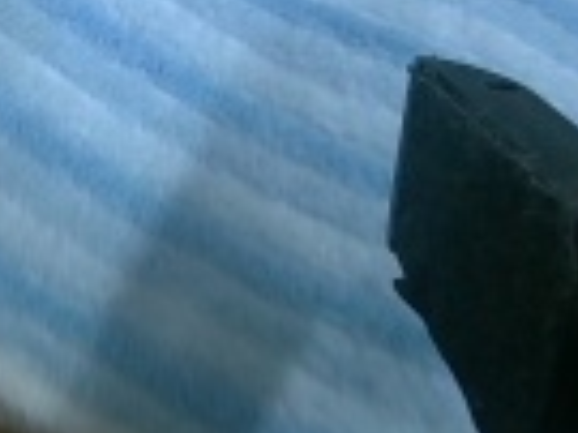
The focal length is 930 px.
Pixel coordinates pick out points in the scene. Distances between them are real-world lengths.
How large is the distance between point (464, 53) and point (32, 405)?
3.59 inches

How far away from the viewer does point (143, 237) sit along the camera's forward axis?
0.455ft

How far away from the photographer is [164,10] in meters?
0.149

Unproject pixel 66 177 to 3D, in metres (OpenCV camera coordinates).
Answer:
(-0.034, -0.006, 0.137)

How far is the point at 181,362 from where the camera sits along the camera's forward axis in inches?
5.33

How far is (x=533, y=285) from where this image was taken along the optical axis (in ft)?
0.275

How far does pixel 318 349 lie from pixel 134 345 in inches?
1.06

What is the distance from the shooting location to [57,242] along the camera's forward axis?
135 mm

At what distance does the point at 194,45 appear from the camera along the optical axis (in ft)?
0.489

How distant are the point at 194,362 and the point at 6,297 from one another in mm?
28

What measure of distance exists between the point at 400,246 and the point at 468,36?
0.068m

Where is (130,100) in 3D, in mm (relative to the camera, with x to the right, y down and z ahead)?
(-25, -18, 143)

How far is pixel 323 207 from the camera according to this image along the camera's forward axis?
0.148 m

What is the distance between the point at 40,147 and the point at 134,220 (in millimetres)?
18

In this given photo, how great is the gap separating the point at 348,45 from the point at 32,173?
57mm

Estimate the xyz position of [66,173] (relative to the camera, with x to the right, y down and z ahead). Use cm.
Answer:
(-3.4, -0.6, 13.8)

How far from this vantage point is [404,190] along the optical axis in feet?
0.349

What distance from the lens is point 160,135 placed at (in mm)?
144
